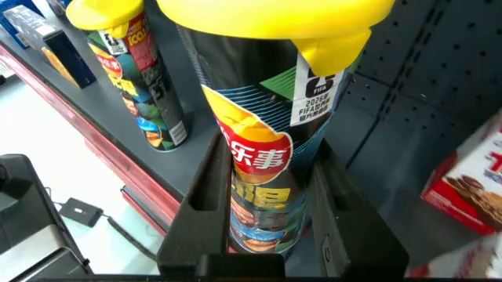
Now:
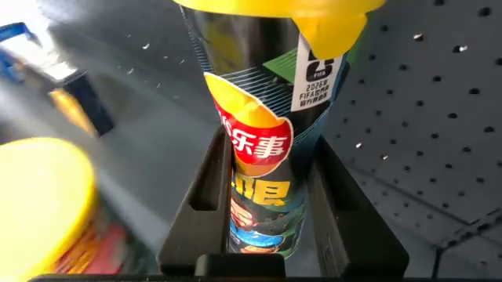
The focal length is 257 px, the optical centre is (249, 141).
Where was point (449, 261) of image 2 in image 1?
[388, 128]
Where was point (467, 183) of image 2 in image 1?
[390, 55]
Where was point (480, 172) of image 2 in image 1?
[395, 43]
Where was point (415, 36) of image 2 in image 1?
out of view
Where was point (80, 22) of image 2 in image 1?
out of view
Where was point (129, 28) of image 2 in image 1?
out of view
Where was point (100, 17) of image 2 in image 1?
out of view
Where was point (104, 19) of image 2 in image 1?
out of view
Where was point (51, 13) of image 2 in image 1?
out of view
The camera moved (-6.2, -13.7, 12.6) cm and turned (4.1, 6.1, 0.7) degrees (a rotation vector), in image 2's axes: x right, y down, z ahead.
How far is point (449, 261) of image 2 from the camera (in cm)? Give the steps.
Same point in image 1: (388, 128)
Lens distortion: small
With the camera's turn undone = (388, 128) rotated by (-4.1, -6.1, -0.7) degrees = (354, 145)
Shift in y = 145 − 261 = -116 px
Pixels from centre = 145 − 141 = 4 px
Depth = (focal length × move down − pixels from centre × move ahead) ÷ shift = (257 × (-13.7) − 4 × 12.6) ÷ (-116) = (-3520.9 − 50.4) ÷ (-116) = -3571.3 ÷ (-116) = 30.8 cm
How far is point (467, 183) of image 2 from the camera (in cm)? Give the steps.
Same point in image 1: (390, 55)
Lens distortion: small
With the camera's turn undone = (390, 55) rotated by (-4.1, -6.1, -0.7) degrees = (353, 77)
Shift in x = 353 − 467 = -114 px
Pixels from centre = 353 − 249 = 104 px
Depth = (focal length × move right − pixels from centre × move ahead) ÷ shift = (257 × (-6.2) − 104 × 12.6) ÷ (-114) = (-1593.4 − 1310.4) ÷ (-114) = -2903.8 ÷ (-114) = 25.5 cm
